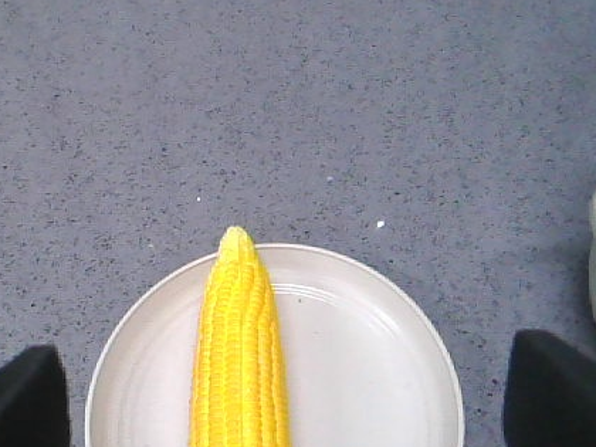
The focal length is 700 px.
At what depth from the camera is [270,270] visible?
0.43m

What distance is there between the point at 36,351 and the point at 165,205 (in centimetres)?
37.4

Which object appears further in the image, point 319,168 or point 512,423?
point 319,168

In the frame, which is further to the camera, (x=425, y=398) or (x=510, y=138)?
(x=510, y=138)

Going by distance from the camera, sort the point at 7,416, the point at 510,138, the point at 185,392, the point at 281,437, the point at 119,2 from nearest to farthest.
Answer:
the point at 7,416 < the point at 281,437 < the point at 185,392 < the point at 510,138 < the point at 119,2

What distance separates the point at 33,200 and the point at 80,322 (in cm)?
10.6

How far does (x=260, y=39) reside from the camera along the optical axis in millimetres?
581

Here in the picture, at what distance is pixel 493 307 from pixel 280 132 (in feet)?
0.65

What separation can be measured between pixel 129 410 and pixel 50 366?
11.17 inches

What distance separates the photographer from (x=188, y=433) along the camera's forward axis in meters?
0.37

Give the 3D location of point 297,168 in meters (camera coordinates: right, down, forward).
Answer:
(-0.001, -0.039, 0.497)

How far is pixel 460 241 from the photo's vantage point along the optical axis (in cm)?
45.8

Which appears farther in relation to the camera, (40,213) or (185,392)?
(40,213)

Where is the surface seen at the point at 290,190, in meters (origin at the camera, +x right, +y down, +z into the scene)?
(-0.006, -0.022, 0.485)

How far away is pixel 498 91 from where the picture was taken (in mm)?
548

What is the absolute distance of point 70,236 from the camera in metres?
0.46

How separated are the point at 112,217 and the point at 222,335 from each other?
0.14 metres

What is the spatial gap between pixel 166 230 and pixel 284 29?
22.3cm

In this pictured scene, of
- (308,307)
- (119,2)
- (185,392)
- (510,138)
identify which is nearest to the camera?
(185,392)

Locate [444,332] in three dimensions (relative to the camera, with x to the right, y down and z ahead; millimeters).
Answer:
(87, 65, 420)

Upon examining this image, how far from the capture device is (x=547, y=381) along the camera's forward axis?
0.341 ft

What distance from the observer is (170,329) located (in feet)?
1.33

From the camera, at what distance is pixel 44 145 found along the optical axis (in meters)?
0.51
